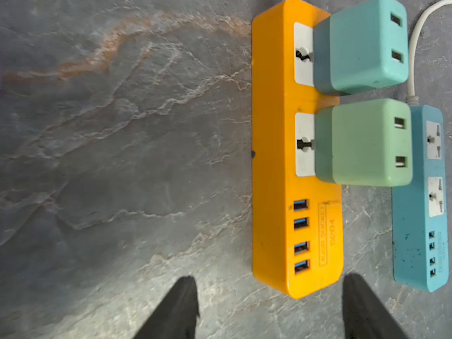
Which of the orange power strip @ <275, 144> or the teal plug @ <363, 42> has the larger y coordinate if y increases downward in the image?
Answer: The orange power strip
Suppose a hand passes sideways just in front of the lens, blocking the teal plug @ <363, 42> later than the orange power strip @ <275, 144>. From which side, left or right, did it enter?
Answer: Left
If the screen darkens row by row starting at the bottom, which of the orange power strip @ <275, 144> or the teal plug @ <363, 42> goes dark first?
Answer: The orange power strip
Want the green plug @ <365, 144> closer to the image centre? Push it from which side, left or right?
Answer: Right
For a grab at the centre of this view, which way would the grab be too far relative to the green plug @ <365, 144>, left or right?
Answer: Left
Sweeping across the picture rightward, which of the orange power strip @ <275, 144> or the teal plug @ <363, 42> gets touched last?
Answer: The teal plug
